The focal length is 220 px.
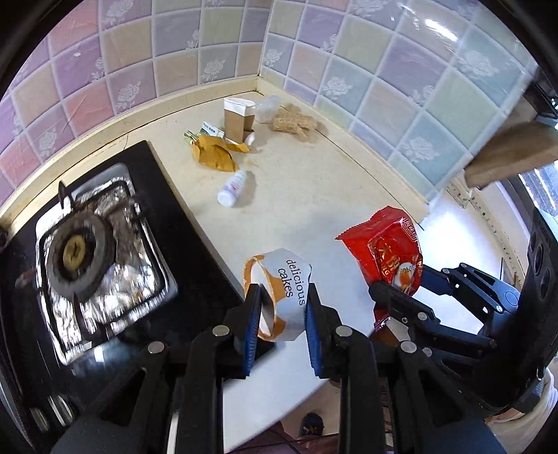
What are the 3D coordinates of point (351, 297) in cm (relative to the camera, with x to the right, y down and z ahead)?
(9.7, 8.0, 26.4)

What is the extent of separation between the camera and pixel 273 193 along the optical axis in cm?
31.9

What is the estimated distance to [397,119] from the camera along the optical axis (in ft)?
0.945

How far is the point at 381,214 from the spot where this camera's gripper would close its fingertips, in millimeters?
113

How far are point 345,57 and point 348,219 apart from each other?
0.306 meters

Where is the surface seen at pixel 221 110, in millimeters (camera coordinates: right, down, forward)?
(-125, -279, 409)

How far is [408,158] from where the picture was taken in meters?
0.313

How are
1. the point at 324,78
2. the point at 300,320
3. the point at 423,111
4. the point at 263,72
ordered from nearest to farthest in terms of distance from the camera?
the point at 300,320
the point at 423,111
the point at 324,78
the point at 263,72

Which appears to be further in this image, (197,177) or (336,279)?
(197,177)

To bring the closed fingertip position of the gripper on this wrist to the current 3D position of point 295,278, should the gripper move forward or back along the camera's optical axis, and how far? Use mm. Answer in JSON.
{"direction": "back", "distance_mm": 26}

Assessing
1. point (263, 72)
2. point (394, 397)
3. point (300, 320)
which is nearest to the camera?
point (394, 397)

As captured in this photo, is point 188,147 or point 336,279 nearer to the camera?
point 336,279

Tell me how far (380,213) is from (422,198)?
24.3 centimetres

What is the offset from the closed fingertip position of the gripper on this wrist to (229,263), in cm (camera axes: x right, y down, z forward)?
(-5.9, -0.2, 12.6)

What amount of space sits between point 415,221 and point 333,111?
27.5cm

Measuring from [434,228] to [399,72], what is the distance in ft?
1.022

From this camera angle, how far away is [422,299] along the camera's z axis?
279 millimetres

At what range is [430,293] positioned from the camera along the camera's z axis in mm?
287

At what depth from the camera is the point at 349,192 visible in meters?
0.352

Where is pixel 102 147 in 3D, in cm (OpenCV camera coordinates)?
(-36.7, -18.6, 31.0)

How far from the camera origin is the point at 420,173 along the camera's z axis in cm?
30.8

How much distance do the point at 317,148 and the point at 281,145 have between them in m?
0.073

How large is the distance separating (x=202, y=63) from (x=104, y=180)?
316 mm

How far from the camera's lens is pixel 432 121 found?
0.237 meters

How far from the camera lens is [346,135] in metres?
0.380

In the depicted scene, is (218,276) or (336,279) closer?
(218,276)

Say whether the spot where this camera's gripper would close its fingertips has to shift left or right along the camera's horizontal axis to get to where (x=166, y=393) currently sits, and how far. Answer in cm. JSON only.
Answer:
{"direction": "left", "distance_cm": 3.7}
